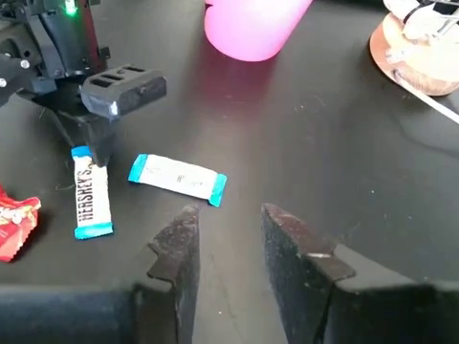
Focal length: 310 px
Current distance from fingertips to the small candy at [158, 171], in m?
The fingertips are 0.207 metres from the small candy at [158, 171].
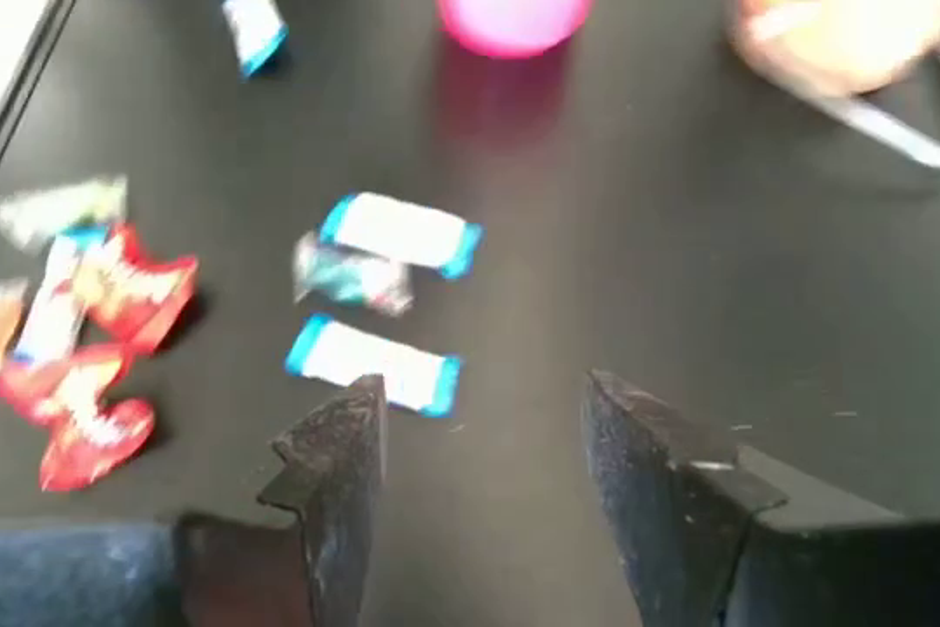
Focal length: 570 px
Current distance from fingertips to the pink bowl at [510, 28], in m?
The fingertips are 0.395 metres from the pink bowl at [510, 28].
